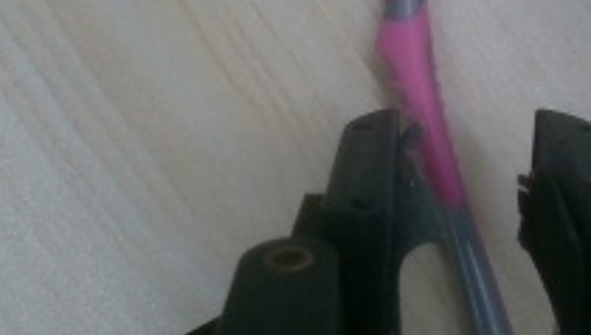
Looking through the camera, the handle located at <417, 54> is about 0.125m away.
The point at <142, 181> is at a depth of 0.137m.
The point at <479, 277> appears at a camera distance of 0.127m.
The camera is separated from the point at <161, 29> by 0.135m.
The direct distance between the handle located at <417, 54> and the point at <479, 277> works out to 0.049m.
The 3D distance between the point at <60, 288> and the point at <161, 29> comes to 0.058m.
The distance from the camera to the point at <49, 215> is 0.140m.
The scene depth at the point at <142, 38> is 0.136m.
